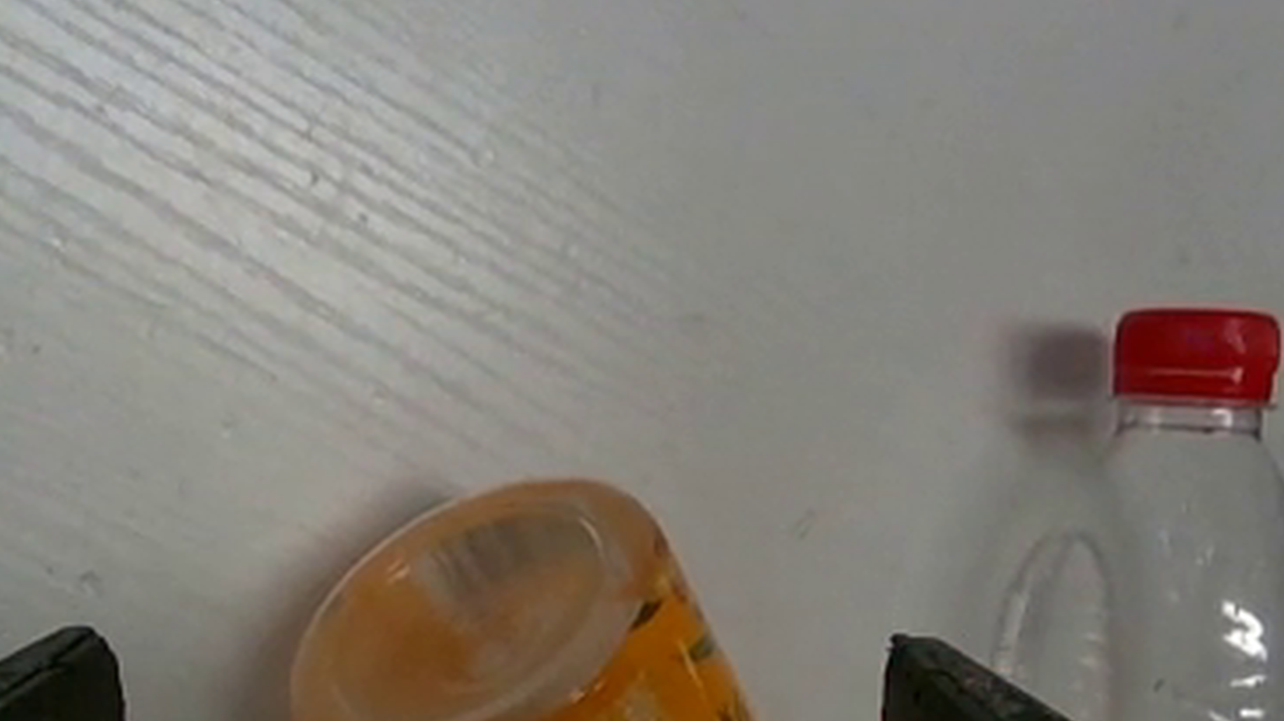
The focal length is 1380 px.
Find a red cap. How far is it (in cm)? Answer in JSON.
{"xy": [1173, 355], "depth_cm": 27.6}
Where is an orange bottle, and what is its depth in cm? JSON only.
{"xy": [519, 705], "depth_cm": 18.4}
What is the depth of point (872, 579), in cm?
29.4
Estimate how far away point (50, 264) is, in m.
0.219
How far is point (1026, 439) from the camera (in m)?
0.307
